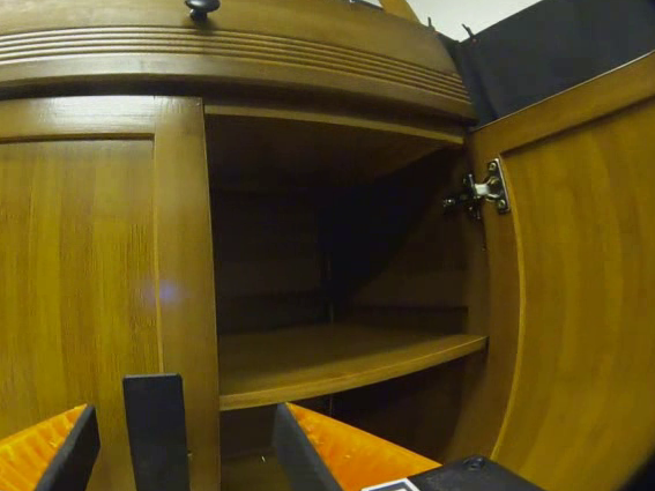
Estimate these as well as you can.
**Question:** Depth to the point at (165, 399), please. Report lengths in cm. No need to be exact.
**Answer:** 15

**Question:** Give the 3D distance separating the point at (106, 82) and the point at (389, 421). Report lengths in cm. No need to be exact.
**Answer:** 55

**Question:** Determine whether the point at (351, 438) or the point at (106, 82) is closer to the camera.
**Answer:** point at (351, 438)

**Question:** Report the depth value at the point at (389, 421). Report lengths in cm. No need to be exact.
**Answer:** 48

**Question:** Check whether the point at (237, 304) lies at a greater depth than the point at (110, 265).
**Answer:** Yes.

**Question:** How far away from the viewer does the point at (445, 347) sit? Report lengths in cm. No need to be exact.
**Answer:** 32

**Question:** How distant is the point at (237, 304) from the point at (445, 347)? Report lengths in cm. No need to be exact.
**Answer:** 33

